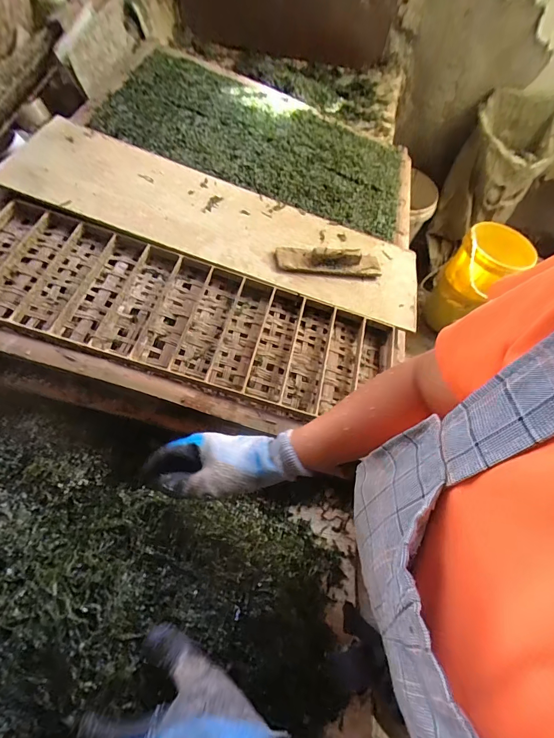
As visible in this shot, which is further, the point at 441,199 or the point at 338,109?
the point at 441,199

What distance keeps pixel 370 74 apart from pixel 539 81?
0.662 metres

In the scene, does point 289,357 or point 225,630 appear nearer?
point 225,630

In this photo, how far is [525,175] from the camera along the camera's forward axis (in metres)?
1.535

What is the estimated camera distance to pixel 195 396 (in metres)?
0.555

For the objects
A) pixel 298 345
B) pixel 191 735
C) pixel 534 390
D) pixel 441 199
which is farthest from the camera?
pixel 441 199

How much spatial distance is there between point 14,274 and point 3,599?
18.09 inches

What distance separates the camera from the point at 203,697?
0.321 meters

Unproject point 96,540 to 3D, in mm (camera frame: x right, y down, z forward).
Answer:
(-230, 219, 473)

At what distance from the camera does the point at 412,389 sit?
0.387 meters

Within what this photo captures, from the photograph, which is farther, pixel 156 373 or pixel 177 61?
pixel 177 61

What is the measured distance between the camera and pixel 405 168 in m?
1.085

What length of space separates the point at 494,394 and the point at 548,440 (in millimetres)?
36

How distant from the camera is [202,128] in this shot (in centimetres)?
82.0

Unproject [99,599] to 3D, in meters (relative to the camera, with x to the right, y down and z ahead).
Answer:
(-0.197, 0.256, 0.411)

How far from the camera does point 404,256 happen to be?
83.2 cm

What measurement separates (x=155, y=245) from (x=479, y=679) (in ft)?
2.227

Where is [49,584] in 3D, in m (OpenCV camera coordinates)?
(-0.256, 0.242, 0.417)

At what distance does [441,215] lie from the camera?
163.0cm

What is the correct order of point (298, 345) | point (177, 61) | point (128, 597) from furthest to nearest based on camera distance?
1. point (177, 61)
2. point (298, 345)
3. point (128, 597)

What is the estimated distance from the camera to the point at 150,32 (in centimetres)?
105.4

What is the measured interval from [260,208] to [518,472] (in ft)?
2.342

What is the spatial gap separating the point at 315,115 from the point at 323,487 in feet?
3.164
